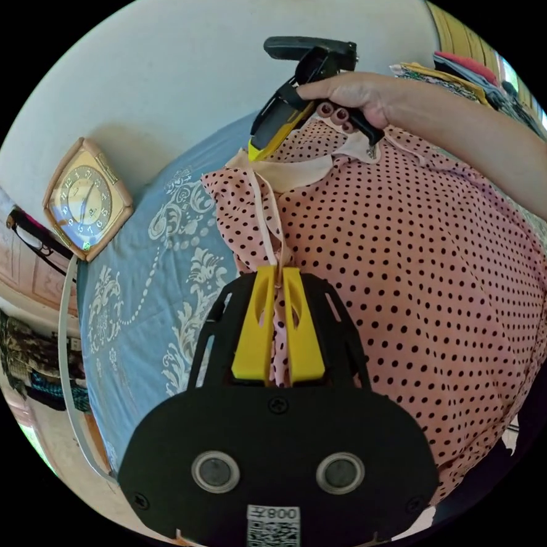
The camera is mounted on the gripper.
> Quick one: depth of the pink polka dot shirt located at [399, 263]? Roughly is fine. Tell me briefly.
168 millimetres, roughly.
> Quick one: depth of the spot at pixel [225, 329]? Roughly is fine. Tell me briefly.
79 millimetres, roughly.
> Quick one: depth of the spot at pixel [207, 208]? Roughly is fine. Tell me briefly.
317 millimetres, roughly.
